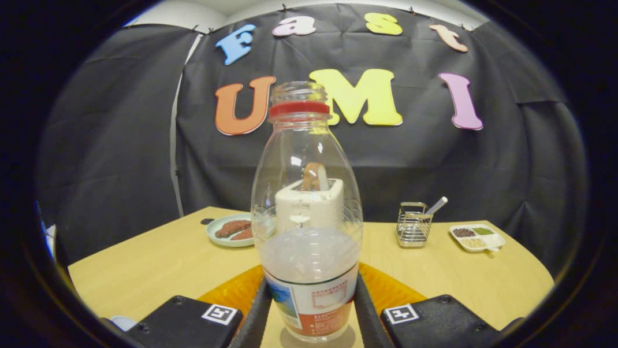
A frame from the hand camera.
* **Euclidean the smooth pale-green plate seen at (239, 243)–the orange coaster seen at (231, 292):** 14 inches.
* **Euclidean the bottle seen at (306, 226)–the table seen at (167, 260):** 18 inches.
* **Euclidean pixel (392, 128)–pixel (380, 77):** 10 inches.
